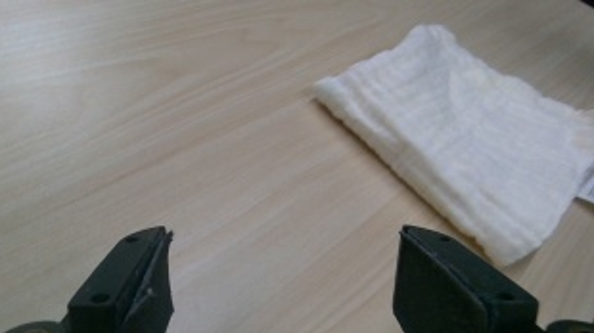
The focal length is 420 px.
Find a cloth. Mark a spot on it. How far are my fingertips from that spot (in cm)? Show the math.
Where the fingertips would meet: pixel (279, 257), depth ≈ 11.4 cm
Cloth: pixel (495, 150), depth ≈ 23.7 cm
Forward = object depth − fingertip depth = 23.7 − 11.4 = 12.3 cm
Right of the fingertips ≈ 13.5 cm
Down from the fingertips ≈ -5.3 cm
Total distance = √(forward² + right² + down²) = √(12.3² + 13.5² + (-5.3)²) = 19.0 cm
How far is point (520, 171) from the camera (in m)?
0.228
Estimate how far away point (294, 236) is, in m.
0.194
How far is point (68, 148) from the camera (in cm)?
19.2
